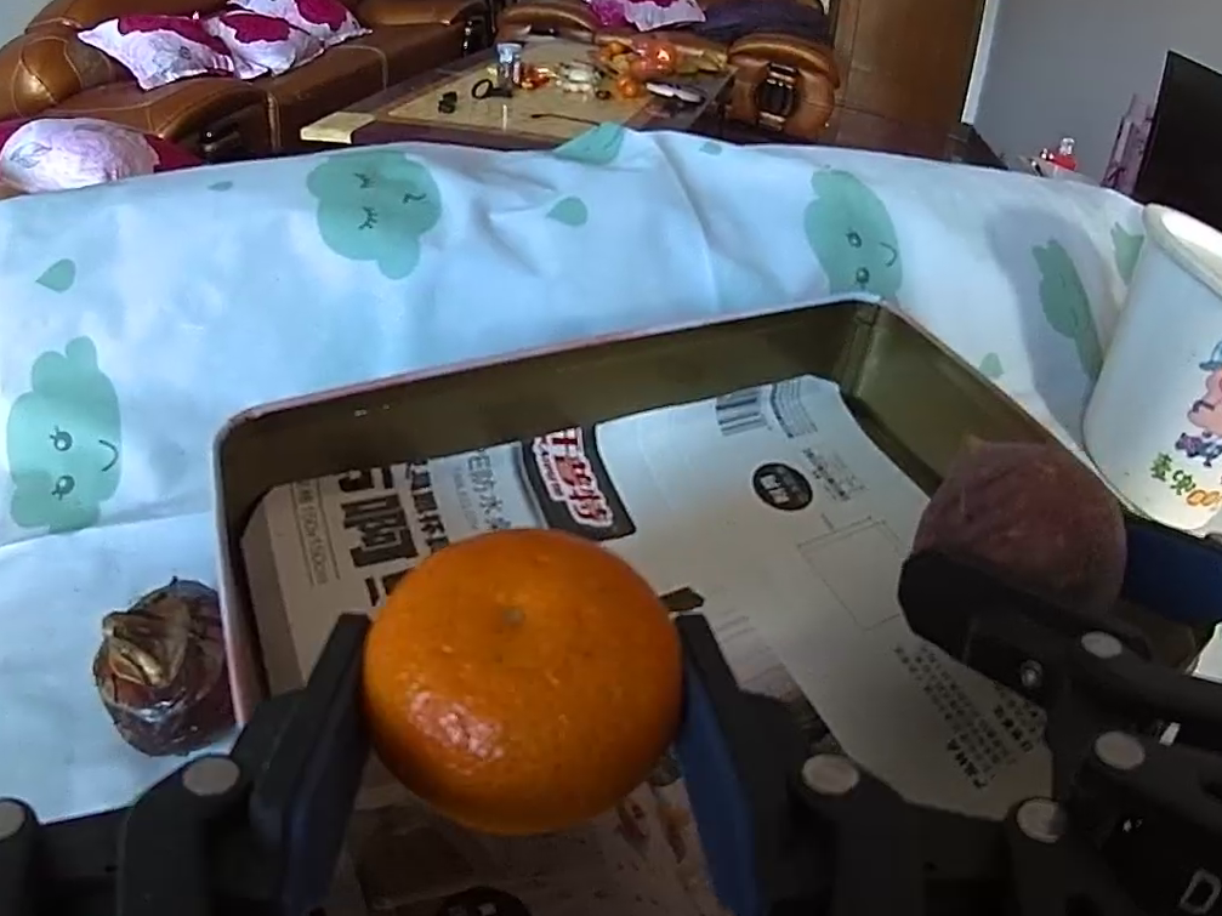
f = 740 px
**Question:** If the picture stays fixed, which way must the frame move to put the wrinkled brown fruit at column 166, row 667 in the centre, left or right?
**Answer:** left

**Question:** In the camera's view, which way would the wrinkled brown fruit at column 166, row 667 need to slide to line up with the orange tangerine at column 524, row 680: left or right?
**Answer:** right

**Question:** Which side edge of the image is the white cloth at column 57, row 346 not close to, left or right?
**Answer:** right

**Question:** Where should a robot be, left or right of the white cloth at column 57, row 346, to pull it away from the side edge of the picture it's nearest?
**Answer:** right

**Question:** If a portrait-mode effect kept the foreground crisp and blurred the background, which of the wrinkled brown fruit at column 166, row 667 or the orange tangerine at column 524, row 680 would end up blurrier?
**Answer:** the wrinkled brown fruit

